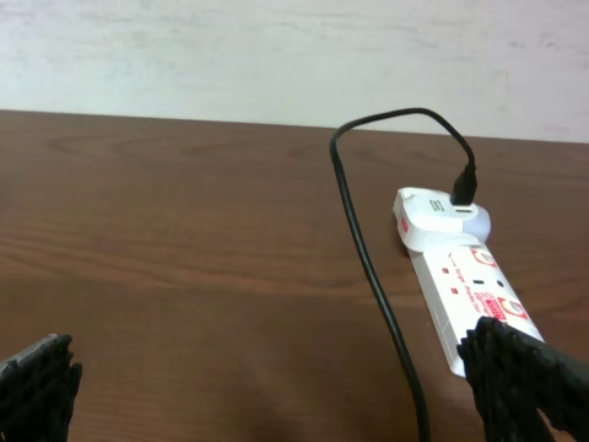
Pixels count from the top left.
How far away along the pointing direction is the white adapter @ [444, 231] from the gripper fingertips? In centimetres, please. 21.6
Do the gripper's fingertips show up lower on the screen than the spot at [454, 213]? yes
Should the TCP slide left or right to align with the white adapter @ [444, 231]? right
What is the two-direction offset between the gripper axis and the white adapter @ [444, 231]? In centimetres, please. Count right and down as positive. 15.0, 7.1
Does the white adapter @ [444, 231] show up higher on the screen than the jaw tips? yes
